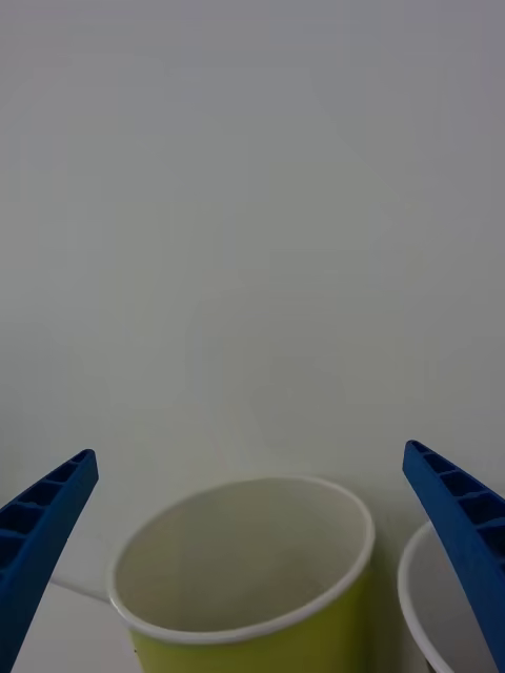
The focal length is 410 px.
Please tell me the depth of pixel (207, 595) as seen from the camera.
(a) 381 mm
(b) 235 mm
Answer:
(a)
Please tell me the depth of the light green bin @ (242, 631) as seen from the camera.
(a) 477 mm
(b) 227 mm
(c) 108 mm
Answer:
(b)
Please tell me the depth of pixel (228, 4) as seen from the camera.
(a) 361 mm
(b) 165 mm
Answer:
(a)
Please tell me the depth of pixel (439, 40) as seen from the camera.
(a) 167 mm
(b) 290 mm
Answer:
(b)
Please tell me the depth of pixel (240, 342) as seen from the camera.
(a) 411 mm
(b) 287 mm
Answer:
(a)
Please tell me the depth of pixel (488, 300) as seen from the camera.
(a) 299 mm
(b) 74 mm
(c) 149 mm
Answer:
(a)
